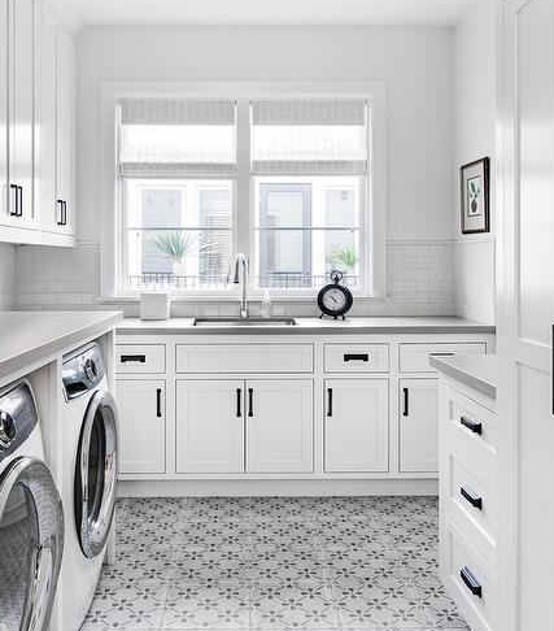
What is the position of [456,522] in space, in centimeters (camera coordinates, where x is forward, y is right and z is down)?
(223, 60, 69)

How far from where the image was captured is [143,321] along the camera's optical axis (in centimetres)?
378

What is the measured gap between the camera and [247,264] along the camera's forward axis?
406cm

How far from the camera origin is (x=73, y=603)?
2.00 m

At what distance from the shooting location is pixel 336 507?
347cm

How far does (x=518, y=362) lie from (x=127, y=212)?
303cm

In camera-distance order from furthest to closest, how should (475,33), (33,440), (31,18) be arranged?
(475,33) → (31,18) → (33,440)

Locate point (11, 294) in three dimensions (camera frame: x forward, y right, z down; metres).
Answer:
(3.89, -1.60, -0.13)

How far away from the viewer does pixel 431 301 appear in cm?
419

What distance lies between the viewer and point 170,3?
11.9ft

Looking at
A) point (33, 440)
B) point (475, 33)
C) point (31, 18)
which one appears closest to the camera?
point (33, 440)

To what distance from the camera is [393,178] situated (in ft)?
13.6

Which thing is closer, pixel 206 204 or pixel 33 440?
pixel 33 440

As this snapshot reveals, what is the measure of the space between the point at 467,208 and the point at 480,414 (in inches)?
86.1

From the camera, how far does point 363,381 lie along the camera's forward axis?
357cm

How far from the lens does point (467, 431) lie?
6.88 feet

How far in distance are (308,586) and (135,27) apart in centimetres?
329

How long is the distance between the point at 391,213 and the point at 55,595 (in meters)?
3.07

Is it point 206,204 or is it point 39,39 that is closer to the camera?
point 39,39

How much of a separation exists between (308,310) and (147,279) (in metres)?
1.03

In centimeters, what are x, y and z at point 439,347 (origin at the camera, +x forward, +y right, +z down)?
(358, 87, 17)

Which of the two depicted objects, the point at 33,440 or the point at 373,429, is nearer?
the point at 33,440

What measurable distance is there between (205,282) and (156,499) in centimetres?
136
